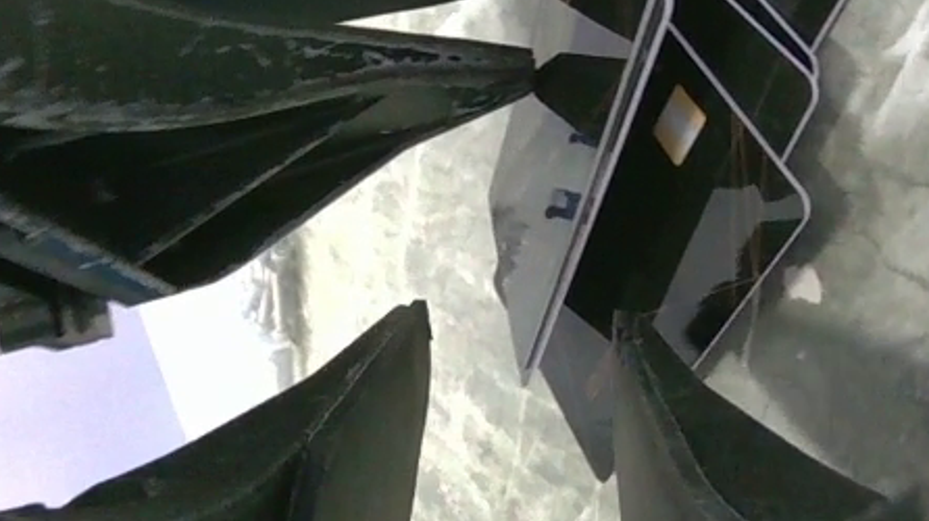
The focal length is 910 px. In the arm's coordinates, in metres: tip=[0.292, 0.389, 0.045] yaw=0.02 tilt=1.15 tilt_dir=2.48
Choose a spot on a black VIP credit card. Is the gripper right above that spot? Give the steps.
Black VIP credit card: pixel (702, 211)
Spot straight below the gripper: (668, 294)
Gap right in the image ≈ 0.016 m
Gap up in the image ≈ 0.020 m
Image right, in the arm's axes = (cos(yaw), sin(yaw)) = (cos(0.02), sin(0.02)) = (1.000, 0.020)
Image up, in the arm's axes = (-sin(yaw), cos(yaw)) = (-0.020, 1.000)
Move = gap right × image right + gap up × image up = 0.016 × (1.000, 0.020) + 0.020 × (-0.020, 1.000) = (0.016, 0.020) m
Goal = tip + move = (0.292, 0.389) + (0.016, 0.020) = (0.308, 0.409) m
Distance to move = √(0.016² + 0.020²) = 0.026 m
Lined up (within 0.02 m)? 0.026 ≥ 0.02, so no
